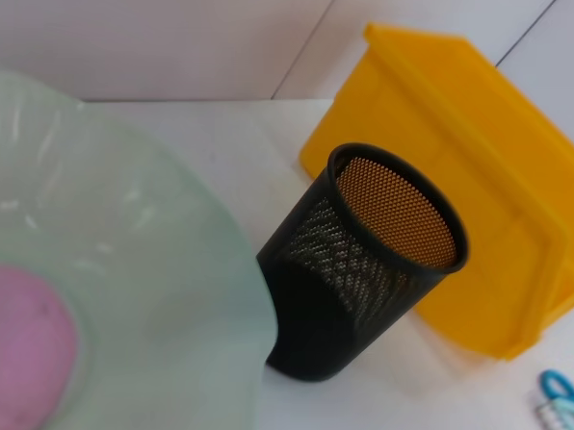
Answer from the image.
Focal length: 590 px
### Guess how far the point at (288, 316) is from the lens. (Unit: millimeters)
290 millimeters

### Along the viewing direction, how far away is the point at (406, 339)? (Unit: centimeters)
38.8 centimeters

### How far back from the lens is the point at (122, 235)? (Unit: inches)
11.4 inches

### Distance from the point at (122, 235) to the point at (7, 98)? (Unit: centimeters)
8.0 centimeters

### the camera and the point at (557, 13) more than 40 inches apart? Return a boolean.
false

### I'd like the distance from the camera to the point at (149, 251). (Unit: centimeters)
28.7 centimeters

